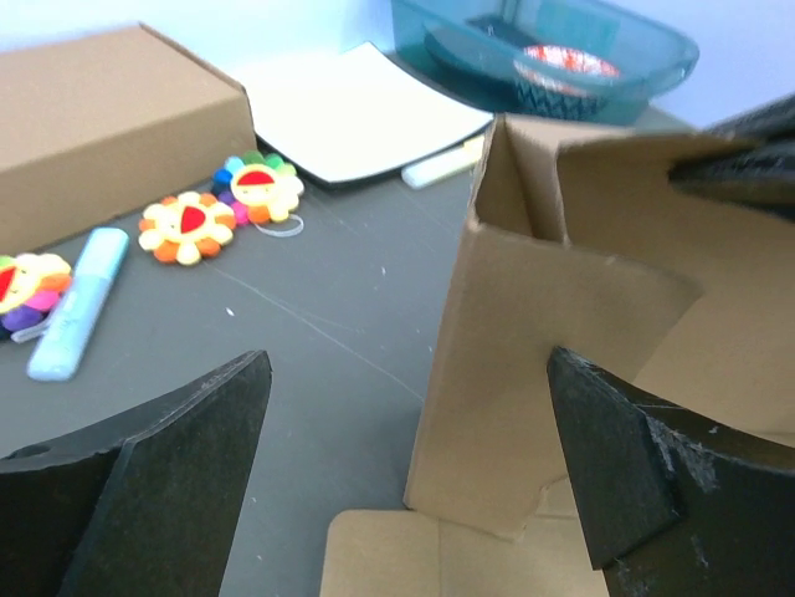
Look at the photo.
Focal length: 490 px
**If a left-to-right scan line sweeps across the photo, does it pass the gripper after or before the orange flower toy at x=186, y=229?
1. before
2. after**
2

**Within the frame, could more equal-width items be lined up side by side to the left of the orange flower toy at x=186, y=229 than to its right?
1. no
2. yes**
1

